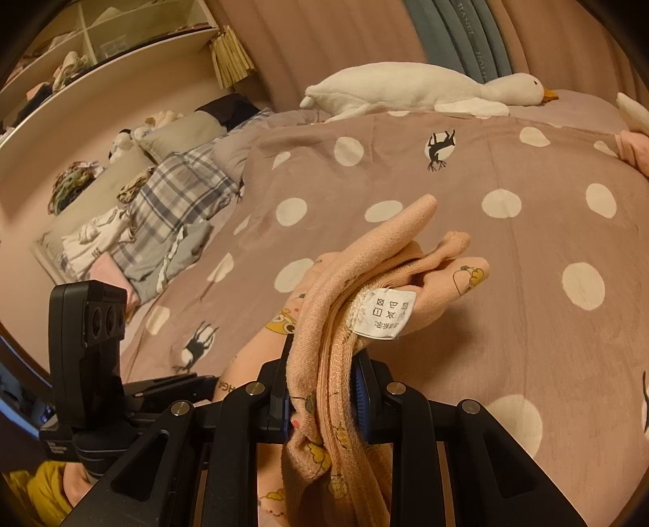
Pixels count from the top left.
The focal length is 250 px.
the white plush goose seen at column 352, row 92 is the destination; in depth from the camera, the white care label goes farther
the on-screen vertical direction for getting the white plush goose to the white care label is down
